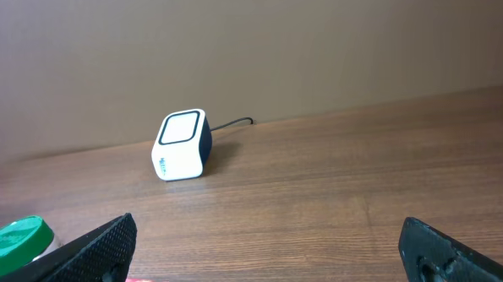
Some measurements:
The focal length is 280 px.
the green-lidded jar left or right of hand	Left.
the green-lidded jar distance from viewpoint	0.289 m.
